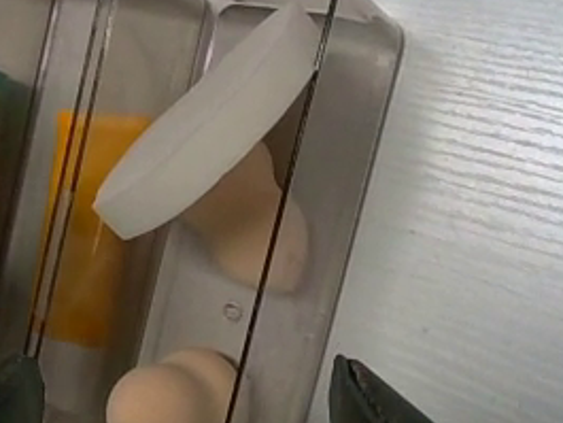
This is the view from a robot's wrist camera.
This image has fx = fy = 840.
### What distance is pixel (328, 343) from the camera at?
I'd say 29.1 cm.

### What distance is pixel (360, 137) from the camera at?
I'd say 29.2 cm.

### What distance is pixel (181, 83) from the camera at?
I'd say 32.2 cm.

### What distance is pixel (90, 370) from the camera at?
I'd say 32.2 cm.

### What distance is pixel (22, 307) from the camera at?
I'd say 35.3 cm.

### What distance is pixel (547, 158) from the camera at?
I'd say 26.6 cm.

